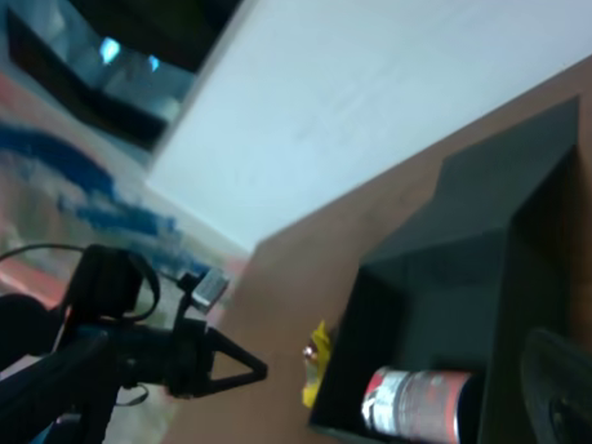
left/right + up/down from the gripper's centerline to the small red cylindrical can near x=422, y=405
Roughly is fine.
0.08 metres to the right; 0.19 metres down
Quick check: fingertips to the small red cylindrical can near x=422, y=405, along the approach axis, how far? Roughly is fine.
about 0.15 metres
